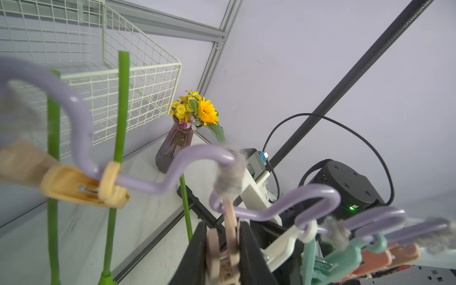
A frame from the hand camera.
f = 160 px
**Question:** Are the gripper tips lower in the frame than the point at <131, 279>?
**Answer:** No.

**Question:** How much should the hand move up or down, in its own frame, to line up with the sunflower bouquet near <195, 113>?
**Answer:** Move 3.2cm down.

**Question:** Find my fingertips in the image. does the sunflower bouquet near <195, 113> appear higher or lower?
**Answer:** In the image, the sunflower bouquet near <195, 113> appears higher than the fingertips.

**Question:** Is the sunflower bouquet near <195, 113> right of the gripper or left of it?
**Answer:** Left, I think.

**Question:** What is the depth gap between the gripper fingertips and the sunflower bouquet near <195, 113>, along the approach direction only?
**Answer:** Looks like 31.1cm.

